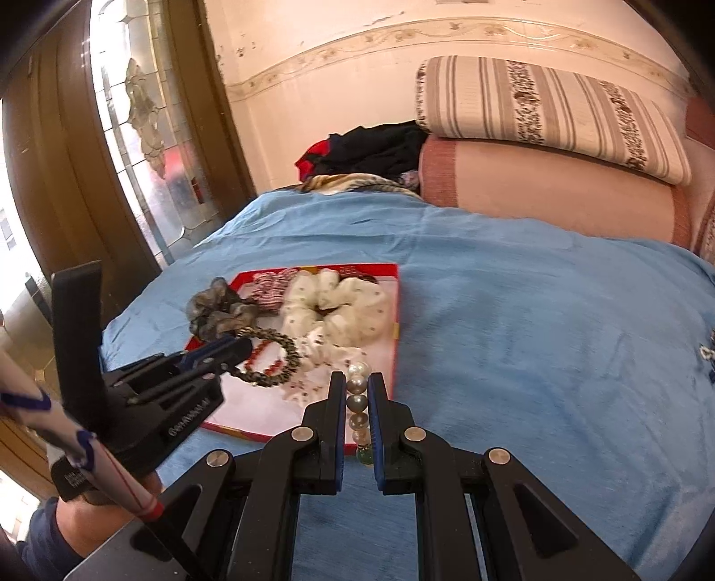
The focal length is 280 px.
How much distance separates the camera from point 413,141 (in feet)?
2.21

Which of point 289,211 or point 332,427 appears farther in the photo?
point 289,211

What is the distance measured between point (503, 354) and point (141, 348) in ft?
1.82

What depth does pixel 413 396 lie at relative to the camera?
0.25 meters

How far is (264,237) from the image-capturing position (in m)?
0.61

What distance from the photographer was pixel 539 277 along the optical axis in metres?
0.34

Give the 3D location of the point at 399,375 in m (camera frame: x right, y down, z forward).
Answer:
(0.049, 0.069, 0.277)

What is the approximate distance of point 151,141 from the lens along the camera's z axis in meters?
0.69

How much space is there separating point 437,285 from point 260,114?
3.940 ft

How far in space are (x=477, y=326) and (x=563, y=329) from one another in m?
0.12

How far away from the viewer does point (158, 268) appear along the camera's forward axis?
2.856 feet

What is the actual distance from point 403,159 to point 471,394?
684 mm

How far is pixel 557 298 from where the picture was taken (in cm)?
30.5

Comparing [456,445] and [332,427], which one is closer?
[332,427]

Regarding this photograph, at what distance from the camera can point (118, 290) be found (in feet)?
2.39

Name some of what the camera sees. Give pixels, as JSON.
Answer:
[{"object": "glass-panelled door", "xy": [133, 133]}, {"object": "pearl bracelet", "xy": [357, 397]}]

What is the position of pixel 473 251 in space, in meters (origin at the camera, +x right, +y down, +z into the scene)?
(0.200, -0.096, 0.418)

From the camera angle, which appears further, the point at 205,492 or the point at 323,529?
the point at 323,529
